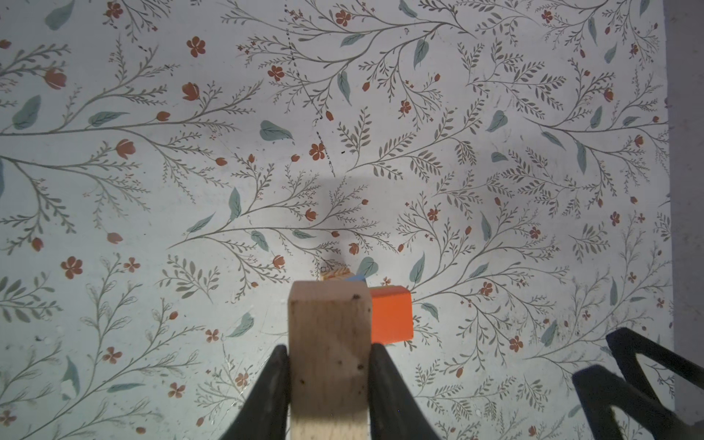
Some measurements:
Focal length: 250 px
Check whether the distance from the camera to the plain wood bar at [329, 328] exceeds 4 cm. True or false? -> true
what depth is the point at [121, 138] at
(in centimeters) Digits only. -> 22.0
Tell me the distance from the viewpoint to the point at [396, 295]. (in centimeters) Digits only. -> 15.8
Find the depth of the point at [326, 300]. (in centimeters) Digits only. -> 8.6
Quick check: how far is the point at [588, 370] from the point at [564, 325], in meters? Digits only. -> 0.249
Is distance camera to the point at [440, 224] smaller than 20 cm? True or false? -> false
